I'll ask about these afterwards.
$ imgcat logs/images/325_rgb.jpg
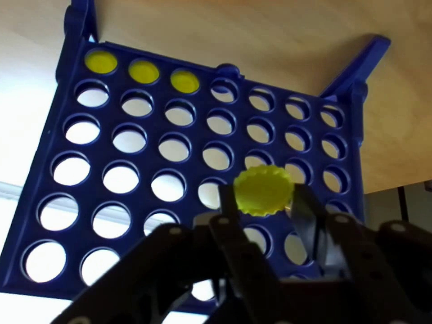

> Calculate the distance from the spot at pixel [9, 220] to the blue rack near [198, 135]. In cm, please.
51.1 centimetres
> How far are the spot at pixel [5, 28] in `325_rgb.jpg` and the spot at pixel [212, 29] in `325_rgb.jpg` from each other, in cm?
21.3 centimetres
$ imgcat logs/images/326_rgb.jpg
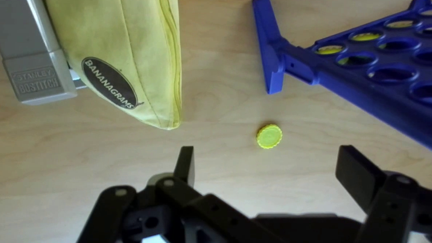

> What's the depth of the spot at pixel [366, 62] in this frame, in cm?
18.8 centimetres
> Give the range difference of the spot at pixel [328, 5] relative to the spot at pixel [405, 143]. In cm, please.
-13.7 centimetres
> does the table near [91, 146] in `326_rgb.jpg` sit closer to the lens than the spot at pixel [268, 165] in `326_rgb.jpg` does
yes
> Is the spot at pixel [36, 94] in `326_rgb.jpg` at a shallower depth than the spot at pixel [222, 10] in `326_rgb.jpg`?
yes
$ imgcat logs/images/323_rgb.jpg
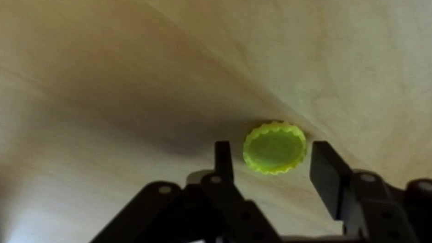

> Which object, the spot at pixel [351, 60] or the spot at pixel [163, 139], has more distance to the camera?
the spot at pixel [163, 139]
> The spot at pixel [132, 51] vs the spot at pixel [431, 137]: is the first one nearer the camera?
yes
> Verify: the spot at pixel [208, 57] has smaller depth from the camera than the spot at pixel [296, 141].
yes
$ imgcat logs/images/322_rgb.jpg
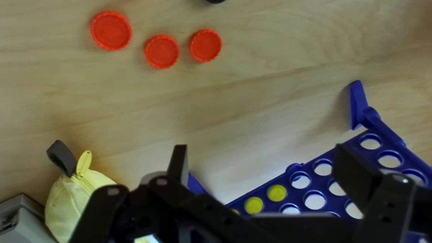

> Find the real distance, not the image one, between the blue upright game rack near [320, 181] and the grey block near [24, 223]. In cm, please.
34.7 centimetres
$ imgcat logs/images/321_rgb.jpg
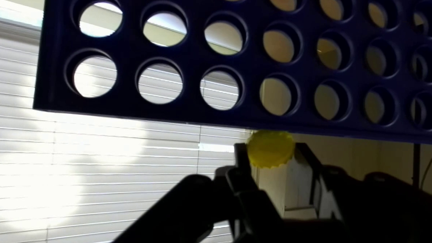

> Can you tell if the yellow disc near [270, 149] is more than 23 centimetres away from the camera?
no
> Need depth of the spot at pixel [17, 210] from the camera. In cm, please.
50.6 centimetres
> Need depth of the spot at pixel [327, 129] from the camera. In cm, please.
16.8 centimetres
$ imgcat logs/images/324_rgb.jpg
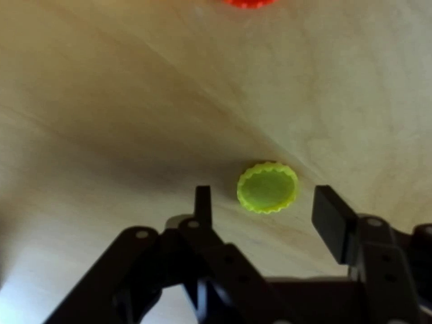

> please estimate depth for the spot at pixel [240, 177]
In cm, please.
17.0 centimetres
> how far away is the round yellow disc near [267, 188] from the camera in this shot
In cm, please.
17.0 centimetres
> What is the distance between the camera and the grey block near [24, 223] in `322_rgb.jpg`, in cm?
29.1 centimetres
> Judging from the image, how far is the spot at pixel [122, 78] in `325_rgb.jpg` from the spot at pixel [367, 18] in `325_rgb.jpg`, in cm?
21.4 centimetres
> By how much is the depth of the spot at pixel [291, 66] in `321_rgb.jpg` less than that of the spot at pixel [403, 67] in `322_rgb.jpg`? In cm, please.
22.3 centimetres
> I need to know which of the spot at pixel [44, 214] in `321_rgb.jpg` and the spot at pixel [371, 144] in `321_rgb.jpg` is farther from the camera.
the spot at pixel [371, 144] in `321_rgb.jpg`
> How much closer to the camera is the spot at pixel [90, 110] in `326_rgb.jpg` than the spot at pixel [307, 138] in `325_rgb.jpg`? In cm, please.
4.2 centimetres
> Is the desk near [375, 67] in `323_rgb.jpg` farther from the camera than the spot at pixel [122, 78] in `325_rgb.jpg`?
no
